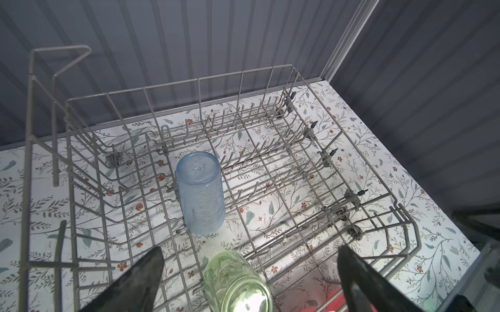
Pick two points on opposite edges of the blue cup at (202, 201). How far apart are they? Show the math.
Real span ≈ 15.2 cm
Opposite edges: (195, 152), (207, 234)
Apparent span = √((207 − 195)² + (234 − 152)²) = 83 px
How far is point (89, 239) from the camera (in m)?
0.345
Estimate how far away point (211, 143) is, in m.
0.485
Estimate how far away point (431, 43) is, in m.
0.486
